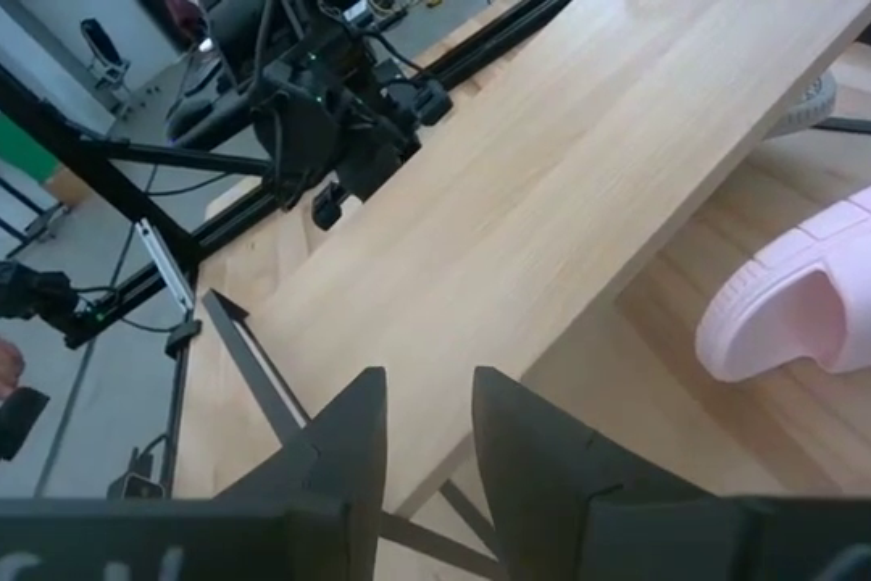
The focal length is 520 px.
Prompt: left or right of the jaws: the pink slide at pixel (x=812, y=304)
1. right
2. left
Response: 1

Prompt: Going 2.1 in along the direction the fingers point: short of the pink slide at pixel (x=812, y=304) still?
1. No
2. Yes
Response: 2

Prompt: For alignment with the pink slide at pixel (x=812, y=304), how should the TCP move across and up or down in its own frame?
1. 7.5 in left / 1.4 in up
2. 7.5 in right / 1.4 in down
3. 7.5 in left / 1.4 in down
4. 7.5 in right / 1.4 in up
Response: 2

